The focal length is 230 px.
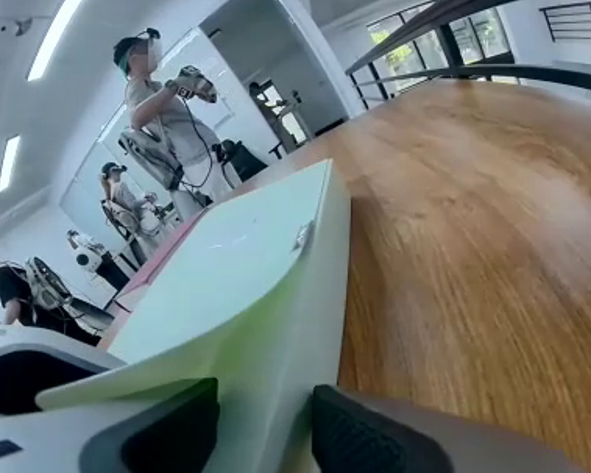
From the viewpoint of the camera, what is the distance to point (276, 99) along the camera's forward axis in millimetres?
5243

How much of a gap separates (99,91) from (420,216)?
413.4 centimetres

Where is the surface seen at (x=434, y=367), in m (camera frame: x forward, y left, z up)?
(0.109, -0.078, -0.069)

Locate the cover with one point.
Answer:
(234, 297)

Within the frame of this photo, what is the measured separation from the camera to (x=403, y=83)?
488.0 cm

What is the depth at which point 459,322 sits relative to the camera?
0.395 feet

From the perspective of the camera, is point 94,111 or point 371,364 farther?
point 94,111

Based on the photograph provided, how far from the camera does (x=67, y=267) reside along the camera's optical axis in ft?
10.656

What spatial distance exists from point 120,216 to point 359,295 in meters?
2.844

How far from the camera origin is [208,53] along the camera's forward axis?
227.6cm

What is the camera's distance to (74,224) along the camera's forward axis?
362.8 centimetres

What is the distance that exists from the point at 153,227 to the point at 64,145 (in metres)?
2.709

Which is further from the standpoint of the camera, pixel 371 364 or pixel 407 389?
pixel 371 364

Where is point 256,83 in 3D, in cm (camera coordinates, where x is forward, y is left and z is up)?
(474.0, 77.6, 339.3)

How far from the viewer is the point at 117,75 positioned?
2.324 metres

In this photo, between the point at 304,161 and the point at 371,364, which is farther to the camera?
the point at 304,161

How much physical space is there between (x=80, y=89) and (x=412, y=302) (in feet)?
14.605

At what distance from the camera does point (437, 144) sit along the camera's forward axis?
0.975 feet
